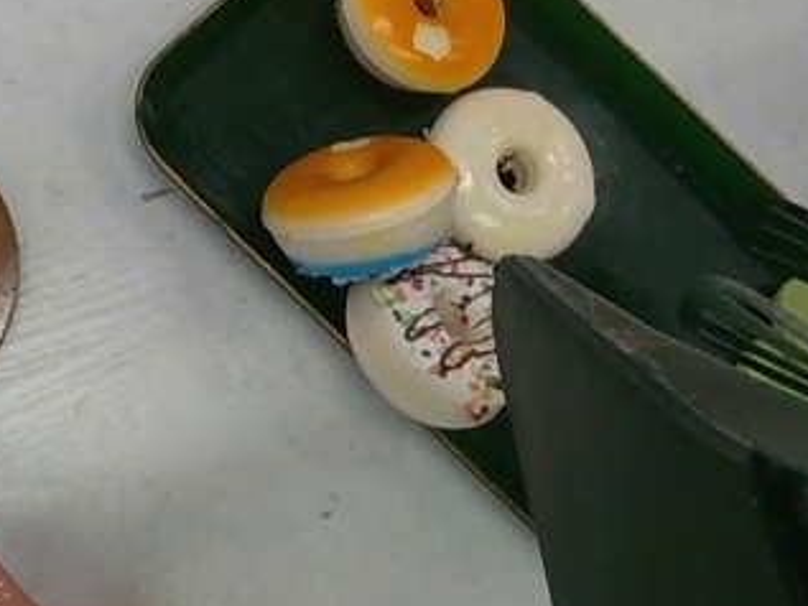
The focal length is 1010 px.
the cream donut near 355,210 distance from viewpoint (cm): 33.1
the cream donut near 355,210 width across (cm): 6.4
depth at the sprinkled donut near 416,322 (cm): 33.4
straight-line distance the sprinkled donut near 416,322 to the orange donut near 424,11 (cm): 12.6
